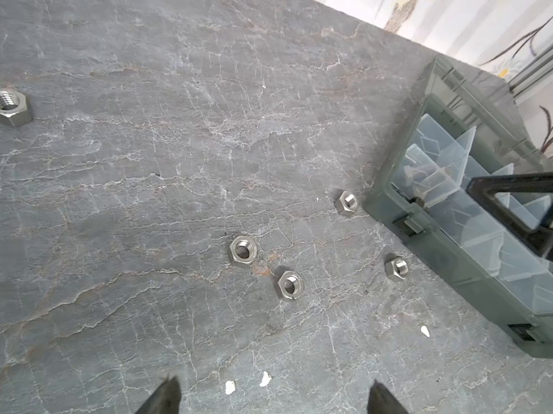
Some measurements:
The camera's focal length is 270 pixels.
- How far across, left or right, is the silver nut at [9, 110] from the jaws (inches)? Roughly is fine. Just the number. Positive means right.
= -8
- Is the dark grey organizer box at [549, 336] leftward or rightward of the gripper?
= right
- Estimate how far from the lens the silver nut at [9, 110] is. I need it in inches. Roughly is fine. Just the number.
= 8
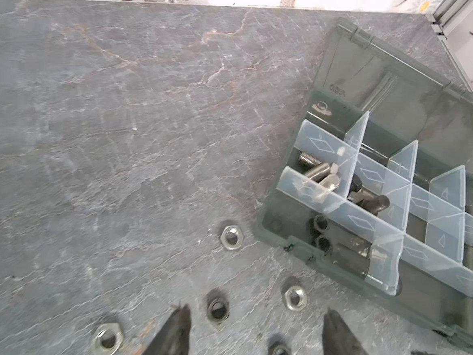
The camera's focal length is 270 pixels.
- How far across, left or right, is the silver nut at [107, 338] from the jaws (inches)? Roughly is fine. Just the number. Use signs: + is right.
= -5
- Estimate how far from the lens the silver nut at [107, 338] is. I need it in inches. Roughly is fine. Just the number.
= 10
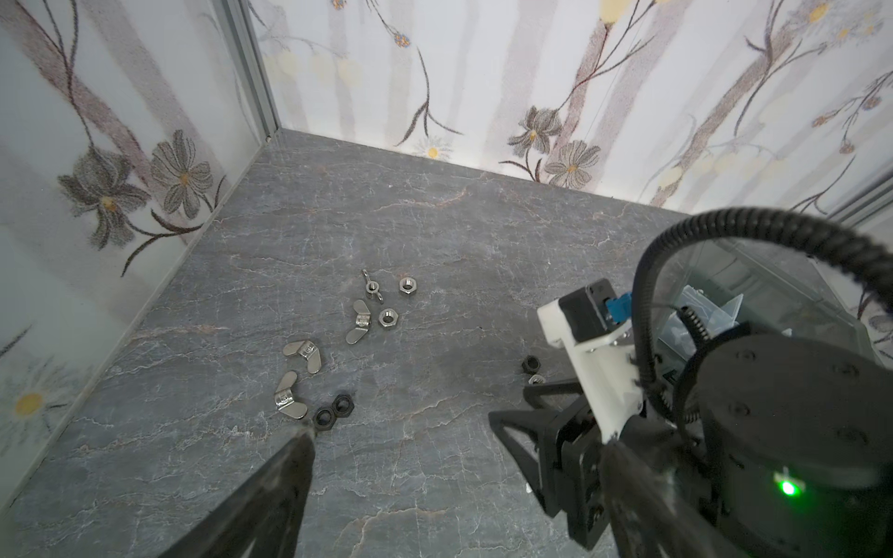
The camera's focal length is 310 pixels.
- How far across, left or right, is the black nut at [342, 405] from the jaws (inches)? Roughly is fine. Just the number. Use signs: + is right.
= -5
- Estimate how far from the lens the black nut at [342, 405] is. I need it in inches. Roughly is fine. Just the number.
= 14
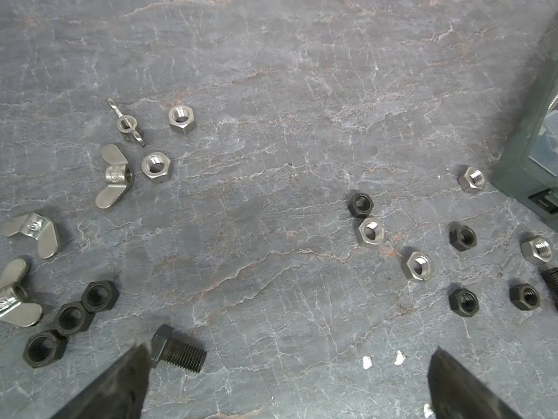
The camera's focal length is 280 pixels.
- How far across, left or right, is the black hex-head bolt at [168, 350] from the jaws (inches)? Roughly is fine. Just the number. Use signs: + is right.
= -3
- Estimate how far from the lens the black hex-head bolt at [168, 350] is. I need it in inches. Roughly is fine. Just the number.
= 8
